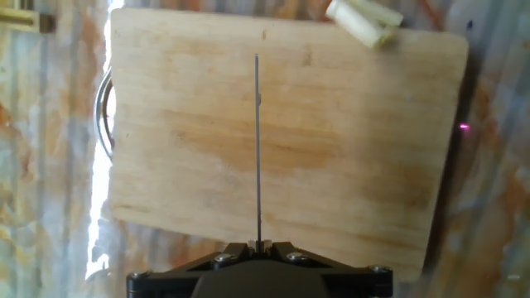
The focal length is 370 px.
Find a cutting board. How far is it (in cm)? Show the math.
Position in the image: (359, 103)
Edges: (115, 130), (444, 158)
Size in pixels = sqrt((444 - 115)^2 + (158 - 130)^2) = 330 px
Real size ≈ 32.8 cm
Distance from the camera = focal length * real size / size in pixels = 370 * 32.8 / 330 = 36.8 cm
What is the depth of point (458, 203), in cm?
35.4
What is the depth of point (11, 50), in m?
0.430
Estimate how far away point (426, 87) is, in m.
0.322
